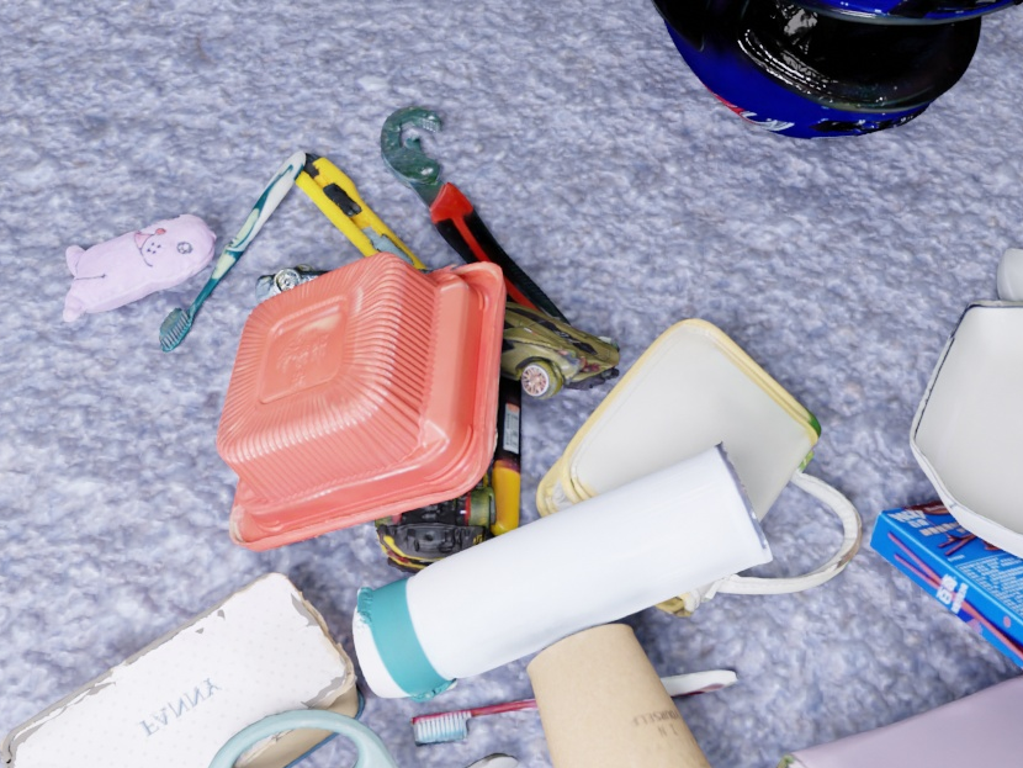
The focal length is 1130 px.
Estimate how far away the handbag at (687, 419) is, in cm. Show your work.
Opposite edges: (610, 389), (833, 577)
True size across the view ≈ 17.8 cm
Size in the image = √((833 − 610)² + (577 − 389)²) = 292 px
Depth = focal length × true size ÷ size in the image = 1130 × 17.8 ÷ 292 = 68.9 cm
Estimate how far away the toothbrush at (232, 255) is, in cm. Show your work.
Opposite edges: (306, 154), (161, 347)
True size across the view ≈ 16.8 cm
Size in the image = √((306 − 161)² + (347 − 154)²) = 241 px
Depth = focal length × true size ÷ size in the image = 1130 × 16.8 ÷ 241 = 78.8 cm
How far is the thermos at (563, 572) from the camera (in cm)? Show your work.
Opposite edges: (357, 656), (748, 500)
True size across the view ≈ 22.5 cm
Size in the image = √((748 − 357)² + (656 − 500)²) = 421 px
Depth = focal length × true size ÷ size in the image = 1130 × 22.5 ÷ 421 = 60.4 cm
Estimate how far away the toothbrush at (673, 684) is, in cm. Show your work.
Opposite edges: (414, 731), (735, 682)
True size across the view ≈ 18.1 cm
Size in the image = √((735 − 414)² + (731 − 682)²) = 325 px
Depth = focal length × true size ÷ size in the image = 1130 × 18.1 ÷ 325 = 62.9 cm
